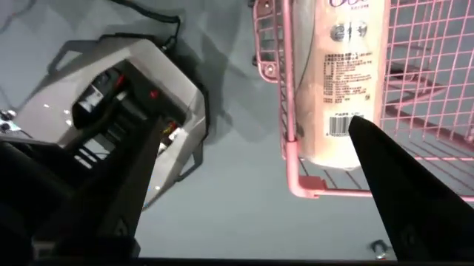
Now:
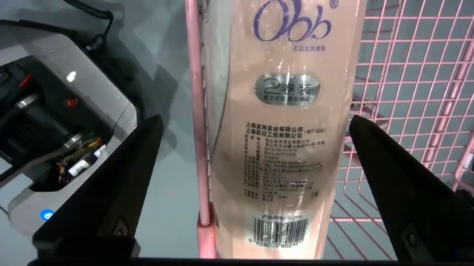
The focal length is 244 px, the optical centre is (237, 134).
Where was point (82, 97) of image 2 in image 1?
[162, 89]
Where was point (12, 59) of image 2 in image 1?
[111, 64]
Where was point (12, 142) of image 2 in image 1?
[112, 129]
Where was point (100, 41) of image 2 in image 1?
[172, 41]
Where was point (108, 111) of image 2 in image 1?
[181, 99]
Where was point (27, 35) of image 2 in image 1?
[122, 43]
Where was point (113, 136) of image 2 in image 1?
[186, 120]
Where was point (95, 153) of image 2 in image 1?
[170, 137]
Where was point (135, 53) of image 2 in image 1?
[196, 49]
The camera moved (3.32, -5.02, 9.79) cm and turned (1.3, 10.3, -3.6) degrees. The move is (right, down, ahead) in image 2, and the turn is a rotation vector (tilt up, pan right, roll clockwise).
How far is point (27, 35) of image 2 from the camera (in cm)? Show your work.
In image 1: (122, 43)
Lens distortion: small
Without the rotation = (122, 43) rotated by (-1.3, -10.3, 3.6) degrees = (71, 31)
Disparity in x = 71 - 27 = 44 px
Pixels from centre = 71 - 237 = -166 px
Depth = (focal length * move right - pixels from centre * move ahead) / disparity = (244 * 3.32 - (-166) * 9.79) / 44 = (810.08 - (-1625.14)) / 44 = 2435.22 / 44 = 55.3 cm
